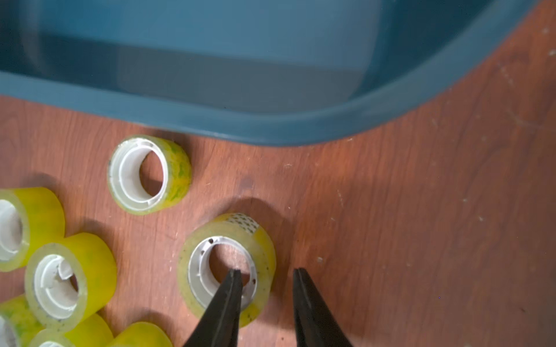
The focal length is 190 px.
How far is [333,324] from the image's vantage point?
0.06m

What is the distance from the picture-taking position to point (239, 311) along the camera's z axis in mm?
90

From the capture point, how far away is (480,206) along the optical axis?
8.8 cm

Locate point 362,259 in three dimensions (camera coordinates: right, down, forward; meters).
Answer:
(0.046, 0.041, 0.098)

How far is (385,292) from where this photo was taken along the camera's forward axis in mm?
96

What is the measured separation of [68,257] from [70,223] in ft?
0.10

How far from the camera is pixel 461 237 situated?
9.0 cm

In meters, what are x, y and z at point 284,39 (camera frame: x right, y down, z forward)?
(0.007, -0.064, 0.101)

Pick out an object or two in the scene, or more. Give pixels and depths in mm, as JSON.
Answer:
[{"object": "tape roll", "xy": [195, 270], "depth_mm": 98}]

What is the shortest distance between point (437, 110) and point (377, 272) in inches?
3.06

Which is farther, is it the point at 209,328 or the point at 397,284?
the point at 397,284

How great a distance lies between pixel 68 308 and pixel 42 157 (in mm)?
95

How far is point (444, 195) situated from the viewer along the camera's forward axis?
90 mm

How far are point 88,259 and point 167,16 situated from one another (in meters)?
0.14

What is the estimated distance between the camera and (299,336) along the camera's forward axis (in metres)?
0.09

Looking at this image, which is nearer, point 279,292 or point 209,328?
point 209,328

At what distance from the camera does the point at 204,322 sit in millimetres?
64

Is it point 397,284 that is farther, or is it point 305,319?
point 397,284
